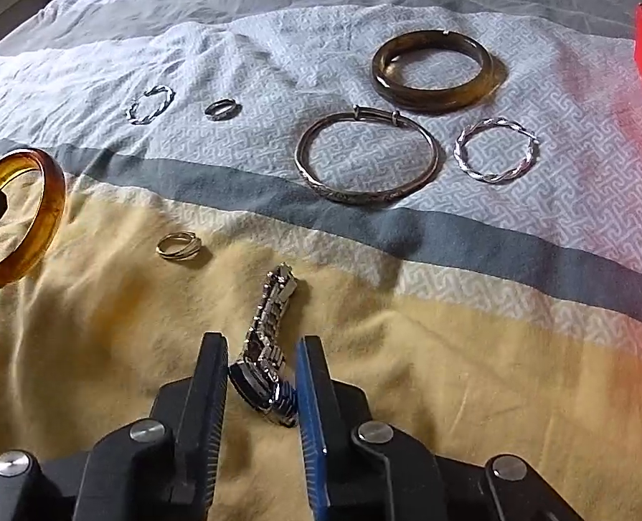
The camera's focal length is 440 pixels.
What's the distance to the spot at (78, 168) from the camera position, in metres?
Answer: 0.267 m
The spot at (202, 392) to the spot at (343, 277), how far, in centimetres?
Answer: 9.0 cm
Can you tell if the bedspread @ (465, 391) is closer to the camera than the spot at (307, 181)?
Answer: yep
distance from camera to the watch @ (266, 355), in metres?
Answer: 0.144 m
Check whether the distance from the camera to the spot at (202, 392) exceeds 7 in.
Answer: nope
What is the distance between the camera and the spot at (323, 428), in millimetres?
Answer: 82 mm
